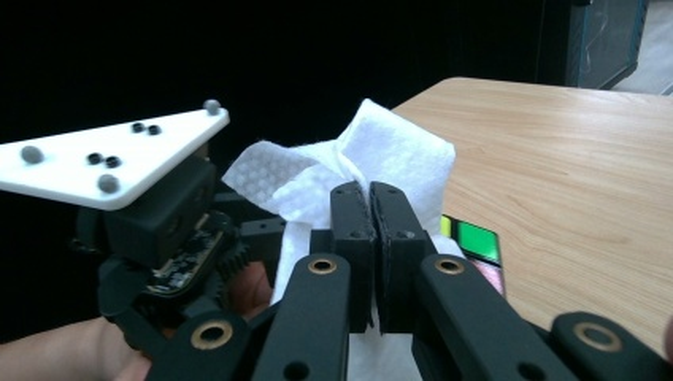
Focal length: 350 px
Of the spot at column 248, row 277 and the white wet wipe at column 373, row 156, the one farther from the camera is the spot at column 248, row 277.
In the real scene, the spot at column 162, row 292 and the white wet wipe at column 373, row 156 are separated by 94 mm, point to point.
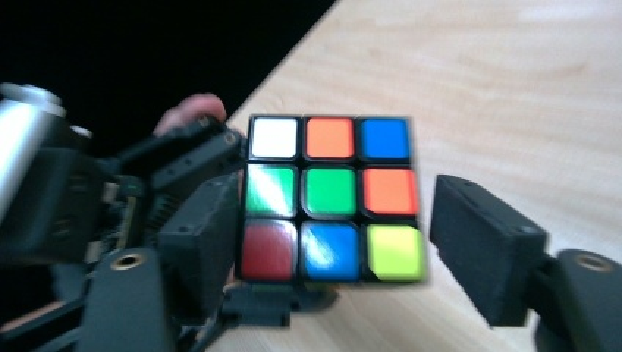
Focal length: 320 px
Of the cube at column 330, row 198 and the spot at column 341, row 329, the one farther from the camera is the spot at column 341, row 329.
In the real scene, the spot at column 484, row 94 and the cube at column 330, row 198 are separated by 235 mm, point to point.
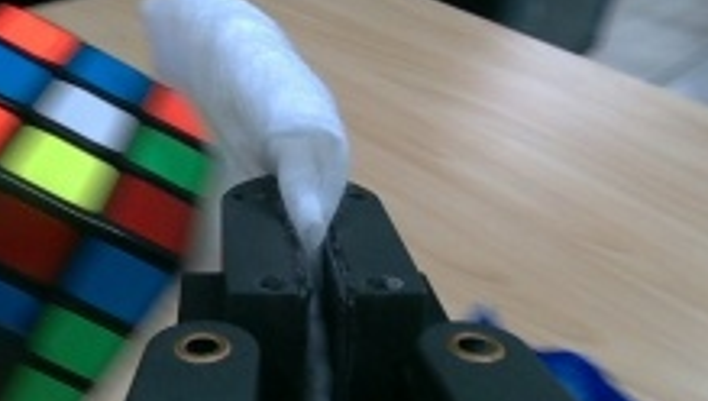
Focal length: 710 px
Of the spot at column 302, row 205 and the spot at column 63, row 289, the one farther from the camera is the spot at column 63, row 289.
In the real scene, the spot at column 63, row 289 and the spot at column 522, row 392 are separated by 85 mm, point to point.
